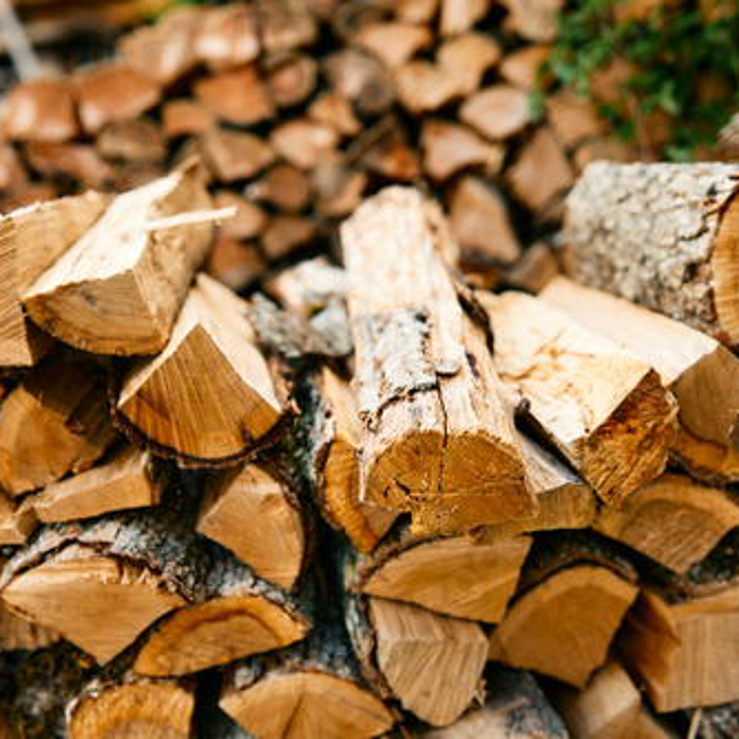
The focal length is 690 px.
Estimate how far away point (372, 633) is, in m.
0.627
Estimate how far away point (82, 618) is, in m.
0.608
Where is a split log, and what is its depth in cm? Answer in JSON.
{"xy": [428, 375], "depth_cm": 53.5}
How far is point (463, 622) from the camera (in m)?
0.656
